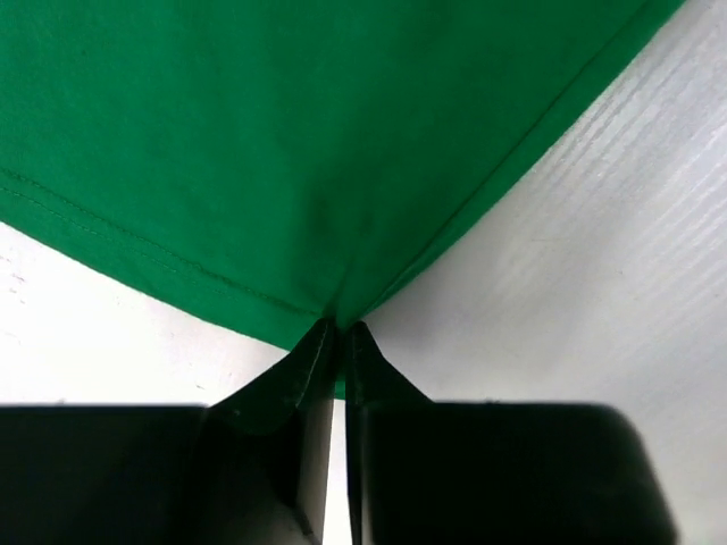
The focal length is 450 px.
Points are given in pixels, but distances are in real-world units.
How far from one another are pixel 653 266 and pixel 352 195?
81mm

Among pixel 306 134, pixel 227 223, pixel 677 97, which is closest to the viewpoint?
pixel 677 97

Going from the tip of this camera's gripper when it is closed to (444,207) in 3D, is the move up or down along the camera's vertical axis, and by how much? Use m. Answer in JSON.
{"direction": "up", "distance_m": 0.036}

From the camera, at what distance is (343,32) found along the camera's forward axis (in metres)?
0.099

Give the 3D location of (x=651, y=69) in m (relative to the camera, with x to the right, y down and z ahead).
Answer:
(0.061, -0.044, 0.091)

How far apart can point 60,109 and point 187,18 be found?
0.170ft

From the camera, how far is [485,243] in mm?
121

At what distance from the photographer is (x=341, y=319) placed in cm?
14.8

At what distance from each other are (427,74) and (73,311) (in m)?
0.162

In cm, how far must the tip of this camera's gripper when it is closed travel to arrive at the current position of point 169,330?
7.0

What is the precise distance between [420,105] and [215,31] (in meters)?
0.052

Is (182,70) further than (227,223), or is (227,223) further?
(227,223)

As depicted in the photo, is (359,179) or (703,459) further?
(703,459)

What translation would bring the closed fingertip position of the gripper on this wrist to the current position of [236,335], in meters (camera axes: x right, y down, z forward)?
(-0.039, 0.004, 0.013)

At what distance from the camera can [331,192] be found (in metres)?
0.123

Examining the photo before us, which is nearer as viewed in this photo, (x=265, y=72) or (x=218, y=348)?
(x=265, y=72)

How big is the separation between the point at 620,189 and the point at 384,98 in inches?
2.39

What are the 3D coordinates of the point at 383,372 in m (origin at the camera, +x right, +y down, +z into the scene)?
(0.005, 0.020, 0.097)

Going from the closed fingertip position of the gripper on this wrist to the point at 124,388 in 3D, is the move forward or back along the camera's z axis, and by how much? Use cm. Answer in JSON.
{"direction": "forward", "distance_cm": 4.8}

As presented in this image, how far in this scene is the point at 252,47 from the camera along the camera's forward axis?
10.4cm

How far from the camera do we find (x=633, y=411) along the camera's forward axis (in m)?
0.143

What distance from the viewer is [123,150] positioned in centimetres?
12.8

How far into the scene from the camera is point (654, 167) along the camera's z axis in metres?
0.101

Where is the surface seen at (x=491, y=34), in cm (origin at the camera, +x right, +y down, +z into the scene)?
(2.8, -5.2, 9.4)

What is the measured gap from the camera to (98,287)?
0.165m

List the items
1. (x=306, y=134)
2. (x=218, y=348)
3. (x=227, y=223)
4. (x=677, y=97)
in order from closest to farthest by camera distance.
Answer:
(x=677, y=97) → (x=306, y=134) → (x=227, y=223) → (x=218, y=348)

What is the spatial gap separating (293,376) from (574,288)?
8.1cm
